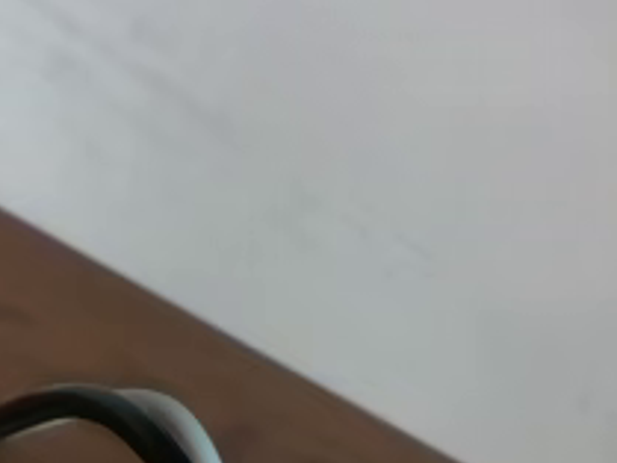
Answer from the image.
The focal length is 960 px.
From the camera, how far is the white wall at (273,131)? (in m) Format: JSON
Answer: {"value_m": 0.545}
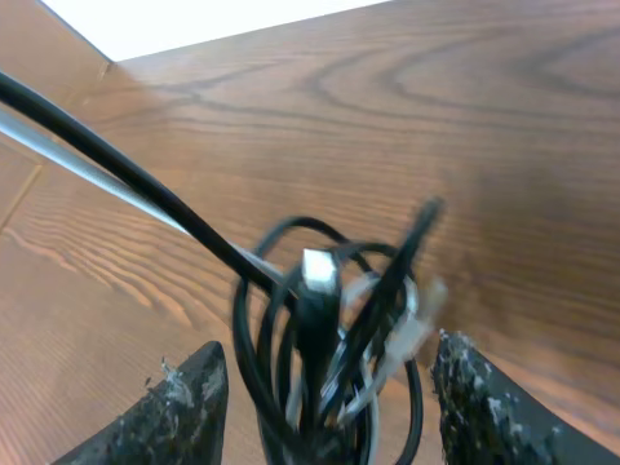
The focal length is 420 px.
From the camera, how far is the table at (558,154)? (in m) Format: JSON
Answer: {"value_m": 0.246}
